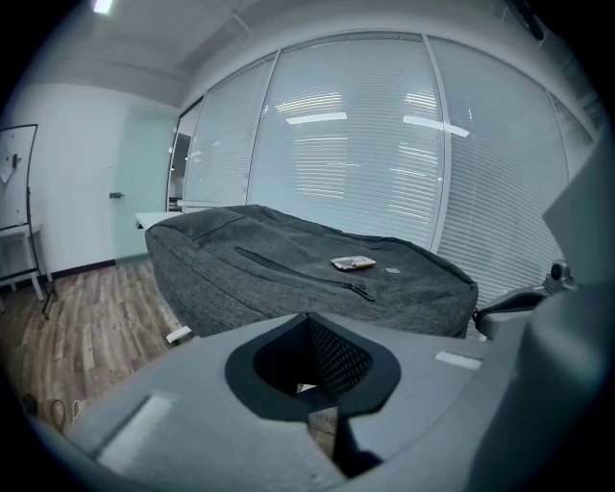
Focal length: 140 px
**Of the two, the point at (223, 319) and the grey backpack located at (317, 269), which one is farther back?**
The grey backpack located at (317, 269).

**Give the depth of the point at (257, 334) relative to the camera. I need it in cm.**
7.1 centimetres.

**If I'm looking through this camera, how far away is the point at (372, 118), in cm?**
56.4 centimetres.

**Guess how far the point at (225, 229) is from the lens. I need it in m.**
0.199 metres.

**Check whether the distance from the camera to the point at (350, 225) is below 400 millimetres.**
No.

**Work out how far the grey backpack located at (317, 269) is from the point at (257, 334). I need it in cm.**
14.3 centimetres.

